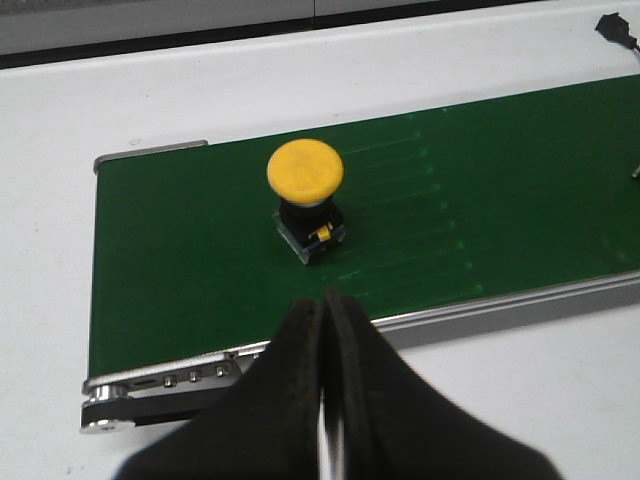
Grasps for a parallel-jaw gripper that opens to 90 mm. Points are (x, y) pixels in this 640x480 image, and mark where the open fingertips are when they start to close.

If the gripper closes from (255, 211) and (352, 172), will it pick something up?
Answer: Yes

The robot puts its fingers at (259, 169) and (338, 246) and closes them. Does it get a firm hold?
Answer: Yes

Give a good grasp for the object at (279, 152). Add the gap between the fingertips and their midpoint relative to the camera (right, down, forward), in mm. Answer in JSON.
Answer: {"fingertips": [[253, 202], [360, 193]], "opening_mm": 60, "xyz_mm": [-8, -11, 271]}

